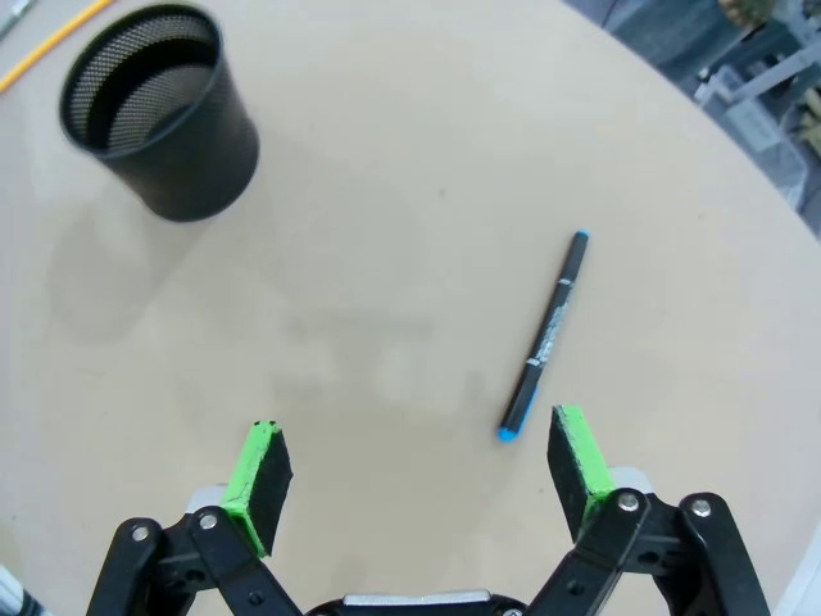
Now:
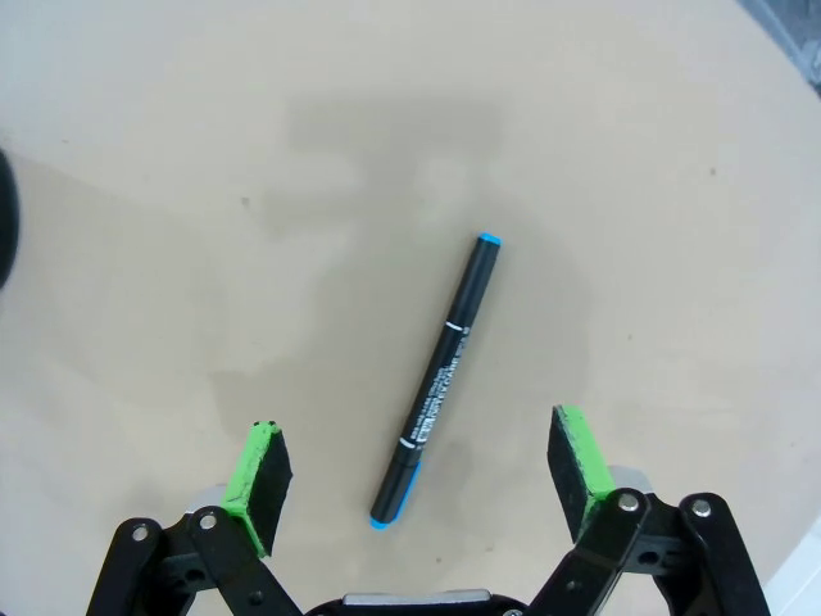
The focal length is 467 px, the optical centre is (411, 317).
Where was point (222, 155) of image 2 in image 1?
[431, 163]
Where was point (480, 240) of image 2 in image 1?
[577, 234]
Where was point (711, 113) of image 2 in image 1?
[695, 183]
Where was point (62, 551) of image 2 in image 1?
[166, 479]
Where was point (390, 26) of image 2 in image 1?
[526, 116]
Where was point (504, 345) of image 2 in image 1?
[590, 304]
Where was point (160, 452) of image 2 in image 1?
[337, 361]
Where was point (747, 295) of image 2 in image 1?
[731, 297]
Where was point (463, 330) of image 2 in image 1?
[570, 283]
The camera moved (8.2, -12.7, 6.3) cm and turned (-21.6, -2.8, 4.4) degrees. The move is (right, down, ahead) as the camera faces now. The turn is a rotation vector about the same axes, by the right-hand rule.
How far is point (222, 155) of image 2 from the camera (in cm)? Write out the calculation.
Same point in image 1: (431, 163)
Lens distortion: too large to triangulate
Estimated depth ≈ 15.4 cm
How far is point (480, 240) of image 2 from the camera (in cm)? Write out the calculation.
Same point in image 1: (577, 234)
Lens distortion: too large to triangulate
Estimated depth ≈ 16.5 cm
